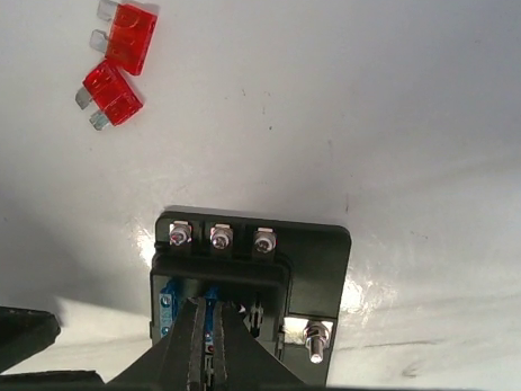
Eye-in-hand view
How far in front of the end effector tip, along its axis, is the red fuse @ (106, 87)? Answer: About 5.5 centimeters.
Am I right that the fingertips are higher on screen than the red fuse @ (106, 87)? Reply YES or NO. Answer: NO.
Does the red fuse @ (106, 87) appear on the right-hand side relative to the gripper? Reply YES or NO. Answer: NO.
